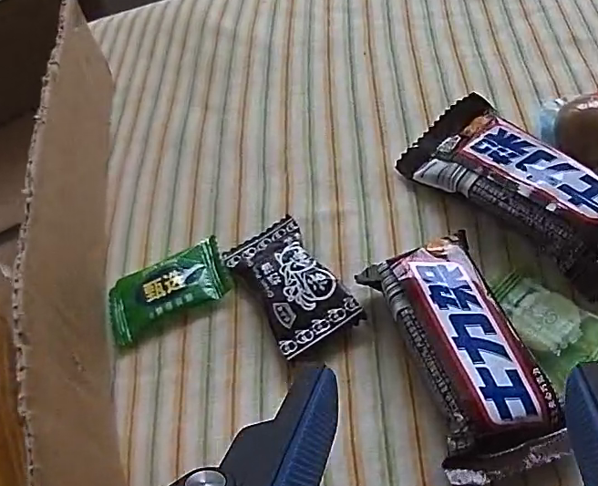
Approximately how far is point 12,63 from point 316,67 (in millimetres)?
156

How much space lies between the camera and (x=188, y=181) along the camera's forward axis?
218 millimetres

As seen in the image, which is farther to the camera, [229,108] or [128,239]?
[229,108]

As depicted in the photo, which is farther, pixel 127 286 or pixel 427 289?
pixel 127 286

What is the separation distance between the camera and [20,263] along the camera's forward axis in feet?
0.43

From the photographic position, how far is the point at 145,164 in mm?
229

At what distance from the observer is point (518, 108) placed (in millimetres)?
203

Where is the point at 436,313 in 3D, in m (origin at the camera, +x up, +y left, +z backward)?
(-0.019, -0.037, -0.147)

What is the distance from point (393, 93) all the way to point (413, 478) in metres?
0.15

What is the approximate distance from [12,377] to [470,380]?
14.9 centimetres

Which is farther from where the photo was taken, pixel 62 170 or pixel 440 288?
pixel 62 170

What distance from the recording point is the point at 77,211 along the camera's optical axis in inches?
7.24

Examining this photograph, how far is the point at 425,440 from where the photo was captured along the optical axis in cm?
14.8

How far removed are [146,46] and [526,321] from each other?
227 millimetres

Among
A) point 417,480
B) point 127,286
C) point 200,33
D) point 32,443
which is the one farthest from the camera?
point 200,33

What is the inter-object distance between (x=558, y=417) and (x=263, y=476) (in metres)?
0.09

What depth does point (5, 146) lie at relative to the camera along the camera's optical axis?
25.6 cm

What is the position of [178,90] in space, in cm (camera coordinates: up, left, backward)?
(6.8, 5.8, -25.0)

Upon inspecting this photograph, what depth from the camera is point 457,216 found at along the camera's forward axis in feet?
0.60

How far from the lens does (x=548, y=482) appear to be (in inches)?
5.20

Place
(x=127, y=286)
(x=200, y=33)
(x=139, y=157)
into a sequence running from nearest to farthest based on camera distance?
(x=127, y=286)
(x=139, y=157)
(x=200, y=33)

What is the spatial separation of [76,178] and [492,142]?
14.5 centimetres

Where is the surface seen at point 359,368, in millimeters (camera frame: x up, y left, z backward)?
(-38, -17, -165)
